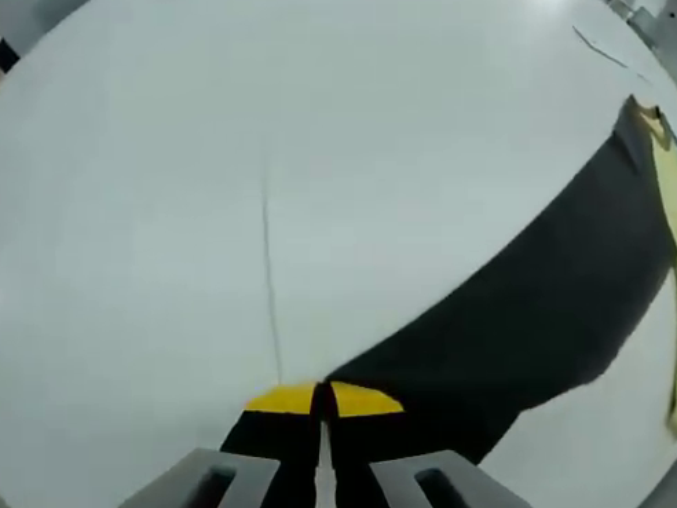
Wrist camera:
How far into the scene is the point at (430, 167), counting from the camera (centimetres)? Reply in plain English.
I'd estimate 14.9 centimetres.
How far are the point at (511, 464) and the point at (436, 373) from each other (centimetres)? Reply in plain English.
Straight line: 7.6 centimetres.
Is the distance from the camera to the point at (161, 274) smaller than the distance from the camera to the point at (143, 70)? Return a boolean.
true
